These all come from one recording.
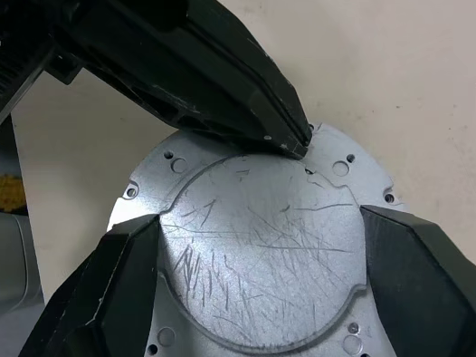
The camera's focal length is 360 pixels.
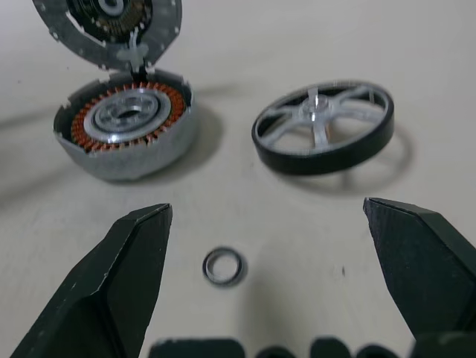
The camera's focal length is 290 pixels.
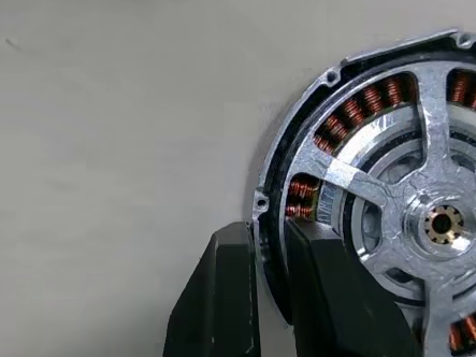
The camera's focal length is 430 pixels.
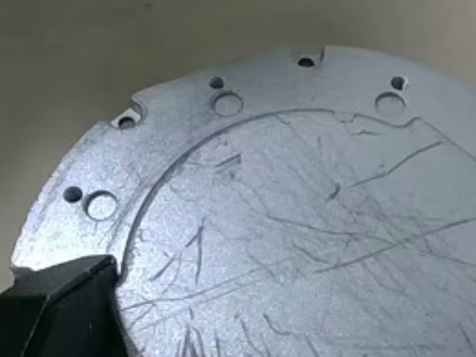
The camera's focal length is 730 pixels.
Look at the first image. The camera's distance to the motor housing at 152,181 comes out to 4 in.
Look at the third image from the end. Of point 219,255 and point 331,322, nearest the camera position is point 331,322.
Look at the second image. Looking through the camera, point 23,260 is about 6 in away.
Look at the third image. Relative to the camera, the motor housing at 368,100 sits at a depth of 5 in.
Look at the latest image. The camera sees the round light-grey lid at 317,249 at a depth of 4 in.
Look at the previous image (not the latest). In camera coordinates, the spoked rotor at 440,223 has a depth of 5 in.
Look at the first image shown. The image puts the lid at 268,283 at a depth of 4 in.
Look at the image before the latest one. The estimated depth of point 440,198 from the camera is 5 in.
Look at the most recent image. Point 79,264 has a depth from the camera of 4 in.
